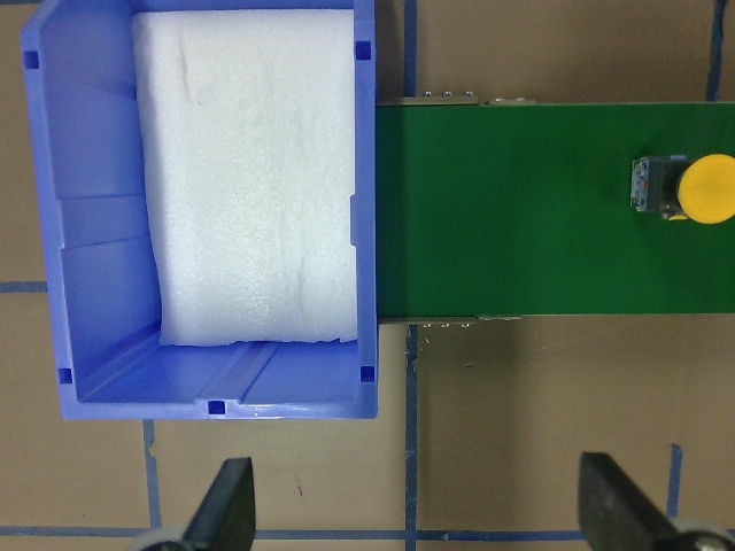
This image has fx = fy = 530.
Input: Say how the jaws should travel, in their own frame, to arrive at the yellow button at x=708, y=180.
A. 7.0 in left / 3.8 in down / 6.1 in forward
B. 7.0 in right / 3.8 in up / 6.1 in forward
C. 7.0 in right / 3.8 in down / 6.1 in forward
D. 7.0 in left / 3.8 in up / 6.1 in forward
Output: B
